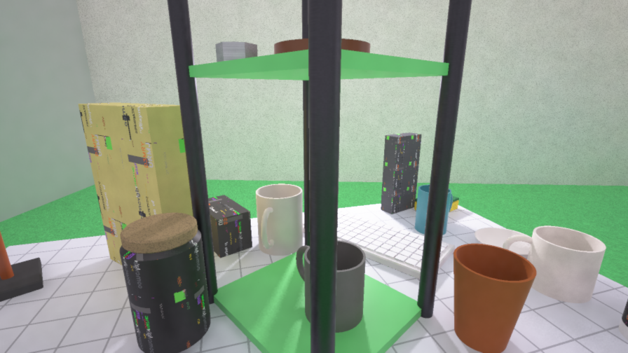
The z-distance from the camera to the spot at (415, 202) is 76.8 centimetres.
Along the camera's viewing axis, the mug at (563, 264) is 43.1 centimetres out.
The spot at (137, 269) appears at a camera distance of 31.6 centimetres.
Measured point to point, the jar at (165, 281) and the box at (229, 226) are 23.1 centimetres apart.
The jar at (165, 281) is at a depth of 32.4 centimetres.
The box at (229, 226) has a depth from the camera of 55.4 centimetres.
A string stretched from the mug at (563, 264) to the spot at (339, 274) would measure 33.4 centimetres.
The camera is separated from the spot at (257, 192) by 57.5 centimetres.
